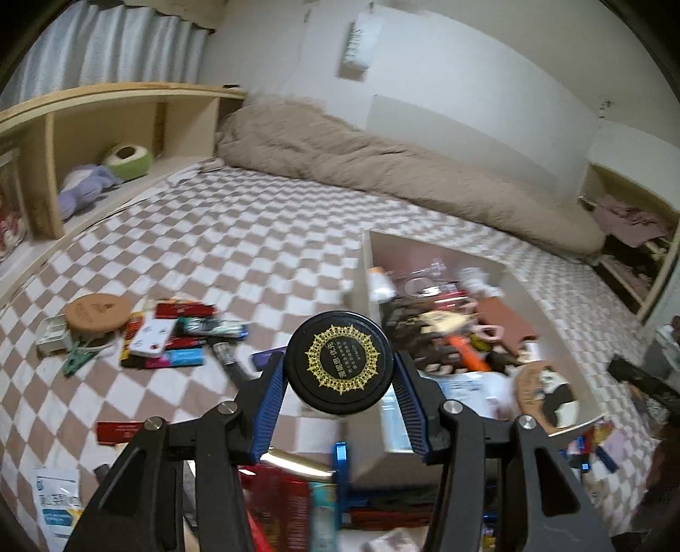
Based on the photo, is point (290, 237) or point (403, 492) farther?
point (290, 237)

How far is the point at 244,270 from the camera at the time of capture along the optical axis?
0.406 meters

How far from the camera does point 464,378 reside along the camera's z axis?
18.0cm

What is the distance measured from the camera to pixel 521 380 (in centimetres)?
20.4

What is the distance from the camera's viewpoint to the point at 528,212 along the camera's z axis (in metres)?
0.850

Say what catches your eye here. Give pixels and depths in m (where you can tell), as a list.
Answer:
- wooden shelf [106, 111]
- white box [370, 272]
- round black jar [339, 361]: 0.109 m
- round cork coaster [99, 312]
- white tin [53, 336]

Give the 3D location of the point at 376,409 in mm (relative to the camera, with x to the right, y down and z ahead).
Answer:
(25, 77, 156)

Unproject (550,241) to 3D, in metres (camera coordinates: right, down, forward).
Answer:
(0.958, -0.225, 0.870)

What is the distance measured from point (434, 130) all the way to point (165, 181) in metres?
1.130

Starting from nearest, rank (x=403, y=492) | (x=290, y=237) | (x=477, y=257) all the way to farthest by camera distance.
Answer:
(x=403, y=492), (x=477, y=257), (x=290, y=237)

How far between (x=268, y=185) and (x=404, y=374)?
2.568 ft

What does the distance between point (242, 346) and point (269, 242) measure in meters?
0.259

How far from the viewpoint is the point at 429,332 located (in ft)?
0.636

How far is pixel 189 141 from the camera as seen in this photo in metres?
0.771

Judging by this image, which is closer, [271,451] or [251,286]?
[271,451]

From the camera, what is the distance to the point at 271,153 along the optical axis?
0.811m

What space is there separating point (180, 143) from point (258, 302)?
88.9cm

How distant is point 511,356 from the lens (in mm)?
255
